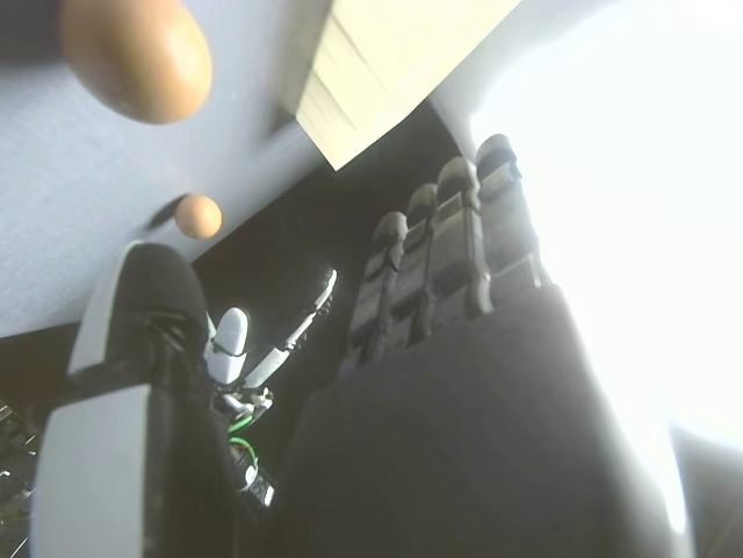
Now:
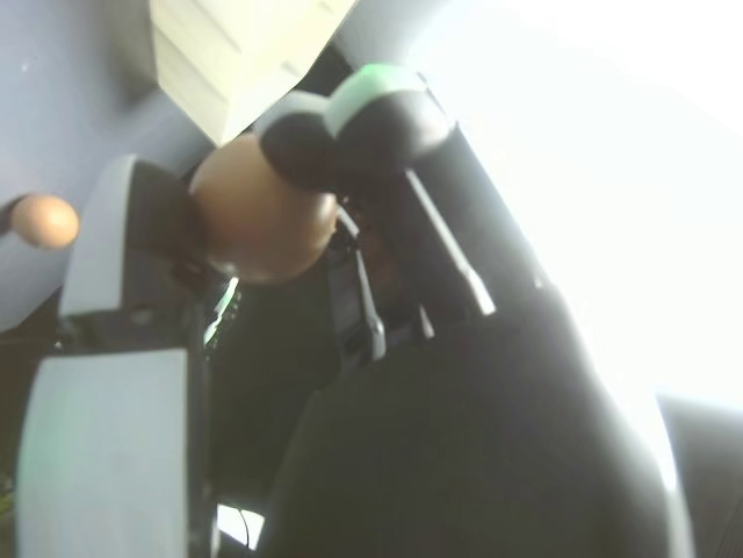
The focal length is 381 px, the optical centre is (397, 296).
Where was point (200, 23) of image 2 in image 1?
[355, 72]
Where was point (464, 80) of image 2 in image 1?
[540, 125]
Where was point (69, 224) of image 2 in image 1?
[215, 220]
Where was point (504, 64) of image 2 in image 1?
[578, 112]
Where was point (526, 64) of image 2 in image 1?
[598, 112]
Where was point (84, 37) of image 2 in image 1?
[269, 78]
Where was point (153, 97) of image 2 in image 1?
[289, 126]
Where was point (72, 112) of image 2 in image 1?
[239, 133]
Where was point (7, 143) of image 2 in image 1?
[197, 151]
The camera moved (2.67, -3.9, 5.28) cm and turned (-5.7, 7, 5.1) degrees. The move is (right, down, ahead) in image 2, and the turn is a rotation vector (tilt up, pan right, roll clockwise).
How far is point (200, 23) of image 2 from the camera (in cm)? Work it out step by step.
In image 1: (355, 72)
Lens distortion: small
Without the rotation = (355, 72) rotated by (5.7, -7, -5.1) degrees = (279, 18)
Shift in x = 279 - 200 = 79 px
Pixels from centre = 279 - 397 = -118 px
Depth = (focal length × move right - pixels from centre × move ahead) / shift = (381 × 2.67 - (-118) × 5.28) / 79 = (1017.27 - (-623.04)) / 79 = 1640.31 / 79 = 20.8 cm
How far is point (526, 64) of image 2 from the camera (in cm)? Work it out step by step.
In image 1: (598, 112)
Lens distortion: small
Without the rotation = (598, 112) rotated by (5.7, -7, -5.1) degrees = (533, 59)
Shift in x = 533 - 526 = 7 px, too small to triangulate
Depth ≈ 41.5 cm
